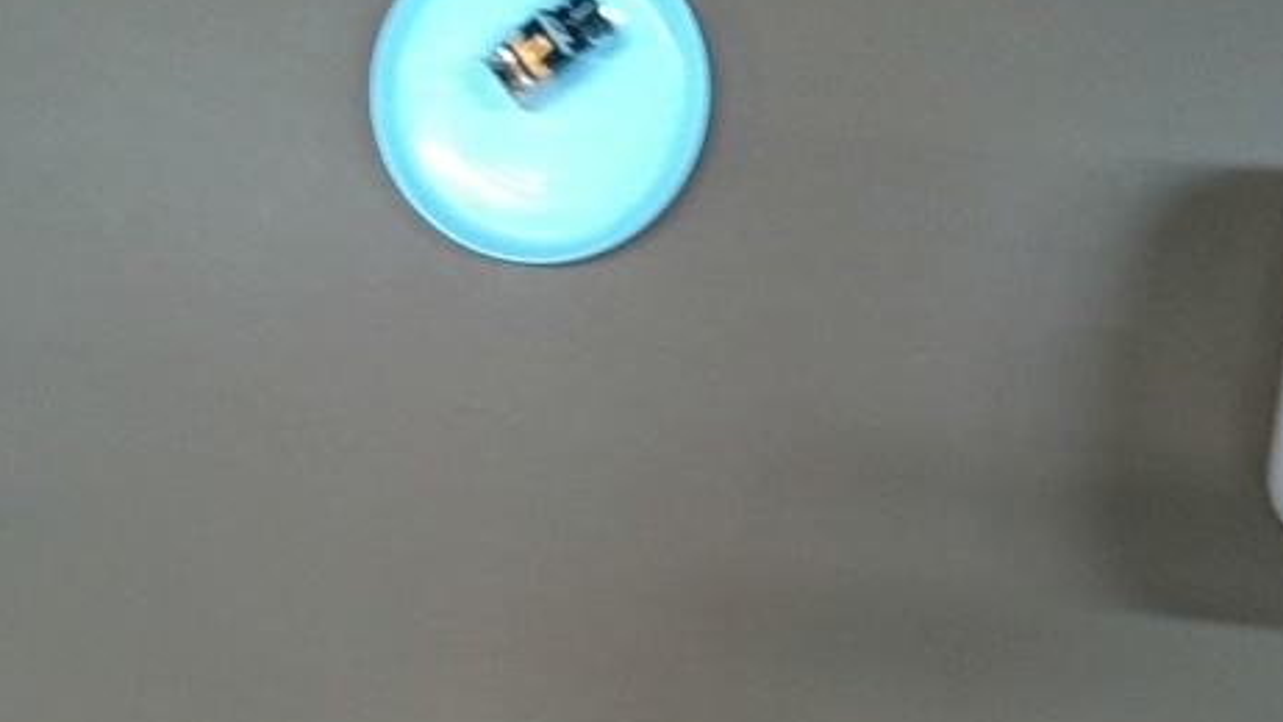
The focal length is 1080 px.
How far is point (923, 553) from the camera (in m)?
0.63
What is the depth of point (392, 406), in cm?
64.0
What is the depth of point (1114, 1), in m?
0.58
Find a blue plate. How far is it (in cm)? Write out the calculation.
Location: (548, 184)
Edge pixels: (370, 91), (709, 91)
Size in the image = 709 - 370 = 339 px
Physical size ≈ 18.9 cm
Depth = focal length × physical size / size in the image = 1080 × 18.9 / 339 = 60.2 cm
